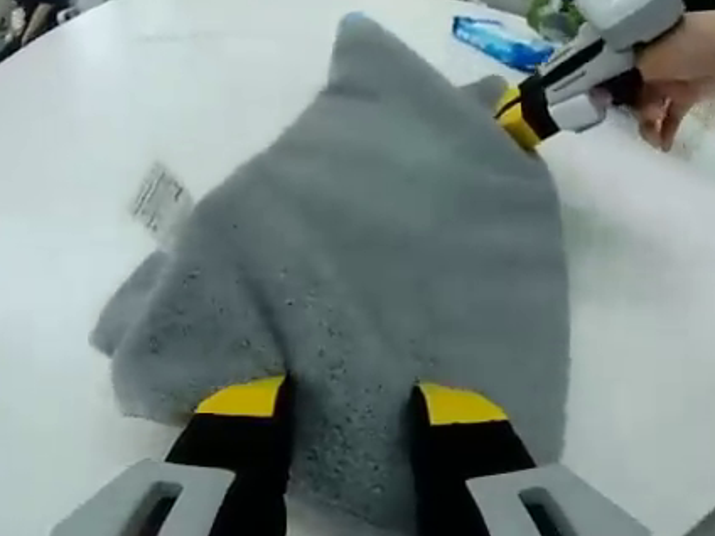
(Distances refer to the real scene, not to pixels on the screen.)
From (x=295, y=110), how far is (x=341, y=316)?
188 millimetres

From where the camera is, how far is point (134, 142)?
216 millimetres

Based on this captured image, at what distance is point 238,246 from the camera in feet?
0.488

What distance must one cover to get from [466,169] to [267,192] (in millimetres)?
117

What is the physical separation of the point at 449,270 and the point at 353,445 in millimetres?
89

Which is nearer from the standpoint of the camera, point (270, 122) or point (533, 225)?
point (533, 225)

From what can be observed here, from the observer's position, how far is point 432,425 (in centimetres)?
9.0

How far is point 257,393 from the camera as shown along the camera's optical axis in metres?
0.102

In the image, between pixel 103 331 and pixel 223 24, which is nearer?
pixel 103 331

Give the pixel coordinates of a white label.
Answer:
(155, 199)

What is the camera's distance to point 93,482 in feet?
0.292

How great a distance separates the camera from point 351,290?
0.147m

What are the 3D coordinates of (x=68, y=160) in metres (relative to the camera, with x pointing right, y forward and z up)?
(-0.220, 0.197, 0.076)

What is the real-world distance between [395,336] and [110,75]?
423 mm

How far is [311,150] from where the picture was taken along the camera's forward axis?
199mm

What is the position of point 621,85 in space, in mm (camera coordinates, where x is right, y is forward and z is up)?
(157, 146, 102)

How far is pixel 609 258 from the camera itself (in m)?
0.194

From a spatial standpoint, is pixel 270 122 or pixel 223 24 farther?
pixel 223 24

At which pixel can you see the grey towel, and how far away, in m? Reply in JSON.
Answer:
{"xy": [366, 235], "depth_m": 0.168}
